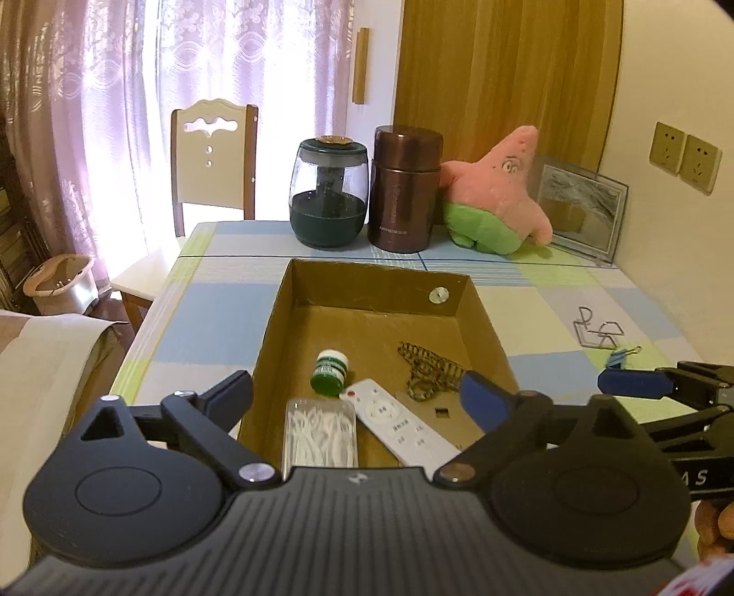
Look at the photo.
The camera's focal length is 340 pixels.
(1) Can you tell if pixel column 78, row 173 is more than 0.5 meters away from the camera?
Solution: Yes
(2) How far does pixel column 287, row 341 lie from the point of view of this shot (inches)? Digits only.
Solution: 14.0
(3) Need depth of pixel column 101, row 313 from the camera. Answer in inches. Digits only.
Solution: 55.3
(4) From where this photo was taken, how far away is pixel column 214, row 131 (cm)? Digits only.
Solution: 101.8
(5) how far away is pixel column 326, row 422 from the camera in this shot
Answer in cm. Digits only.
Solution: 25.7
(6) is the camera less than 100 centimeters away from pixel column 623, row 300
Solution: Yes
